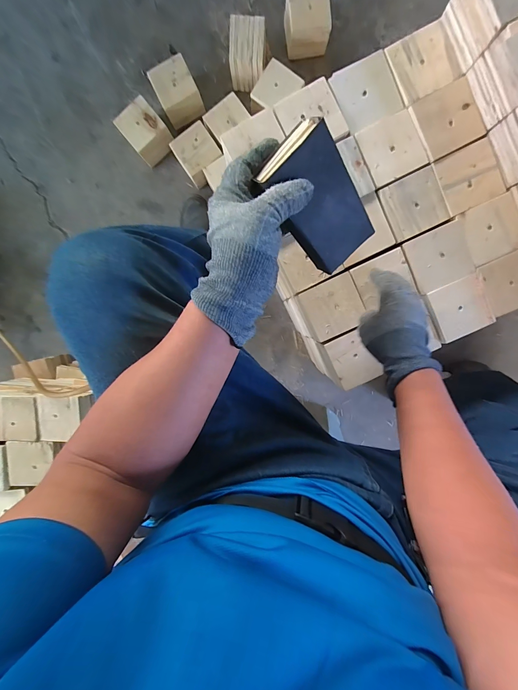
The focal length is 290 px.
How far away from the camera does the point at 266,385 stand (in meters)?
0.373

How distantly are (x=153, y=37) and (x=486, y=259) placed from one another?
3.240ft

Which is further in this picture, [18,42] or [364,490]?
[18,42]

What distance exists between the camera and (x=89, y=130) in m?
0.799

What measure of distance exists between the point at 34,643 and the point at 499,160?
725 millimetres

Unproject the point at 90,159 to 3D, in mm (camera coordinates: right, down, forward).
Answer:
(-470, -516, 801)

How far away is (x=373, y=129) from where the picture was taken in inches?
18.03

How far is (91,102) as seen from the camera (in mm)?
798

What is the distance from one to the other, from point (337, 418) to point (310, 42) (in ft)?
3.138

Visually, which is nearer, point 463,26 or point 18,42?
point 463,26

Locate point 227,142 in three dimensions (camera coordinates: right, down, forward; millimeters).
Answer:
(-51, -326, 463)

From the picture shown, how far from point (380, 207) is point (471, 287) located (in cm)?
20.1

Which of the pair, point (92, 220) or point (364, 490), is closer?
point (364, 490)

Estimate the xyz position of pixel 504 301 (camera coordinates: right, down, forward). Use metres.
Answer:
(0.416, -0.073, 0.486)

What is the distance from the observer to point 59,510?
0.216 m

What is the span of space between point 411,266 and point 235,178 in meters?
0.347

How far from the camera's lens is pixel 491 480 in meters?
0.292

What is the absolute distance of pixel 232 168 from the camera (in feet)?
0.907

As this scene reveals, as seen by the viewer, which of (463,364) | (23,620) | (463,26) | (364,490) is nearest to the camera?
(23,620)

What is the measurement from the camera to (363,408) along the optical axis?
83.1 cm

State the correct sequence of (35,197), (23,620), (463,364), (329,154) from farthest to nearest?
(35,197)
(463,364)
(329,154)
(23,620)

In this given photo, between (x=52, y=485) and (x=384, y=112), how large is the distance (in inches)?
25.43

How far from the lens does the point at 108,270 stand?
286mm
